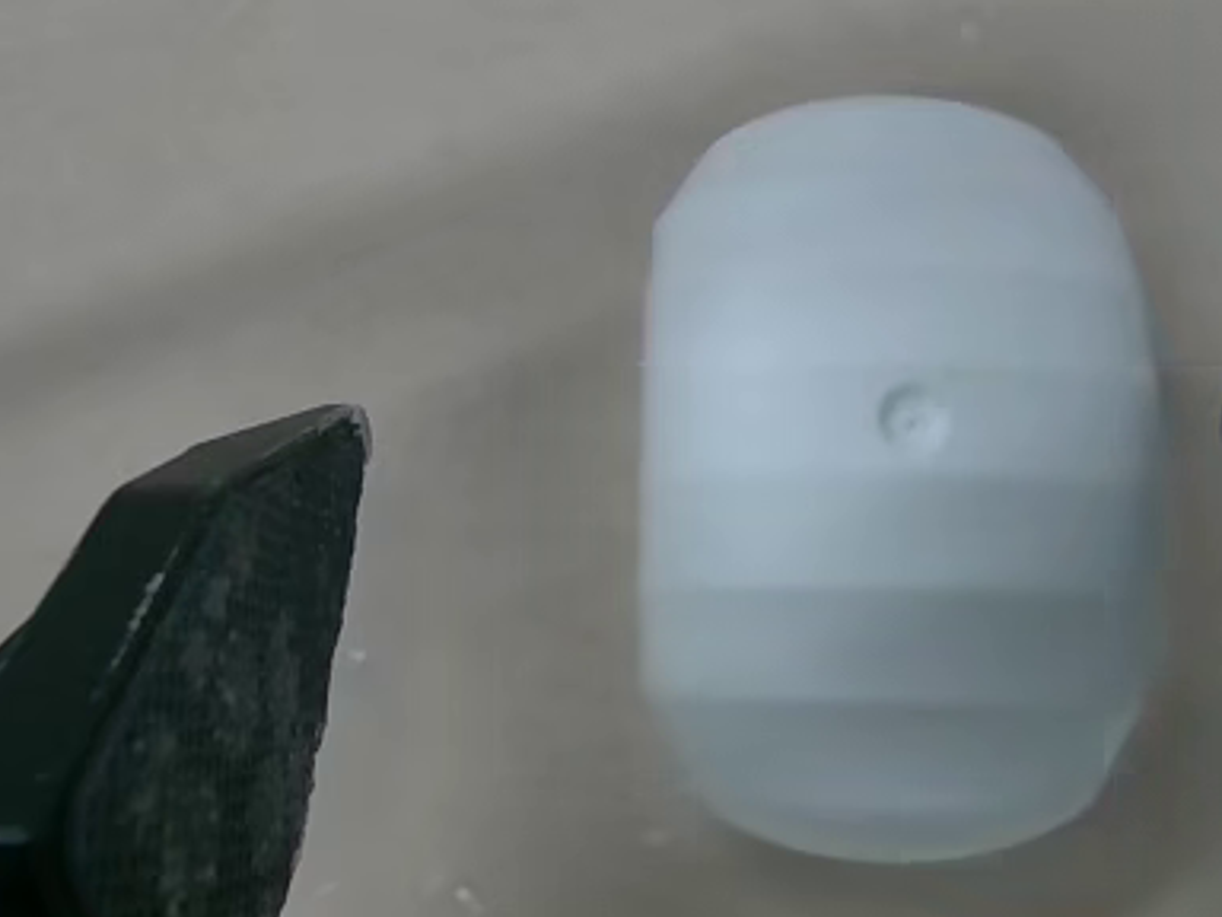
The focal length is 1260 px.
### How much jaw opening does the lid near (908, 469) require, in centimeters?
3.8 cm

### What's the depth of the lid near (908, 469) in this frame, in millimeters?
86 mm

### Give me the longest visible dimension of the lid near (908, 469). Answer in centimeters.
6.0 cm

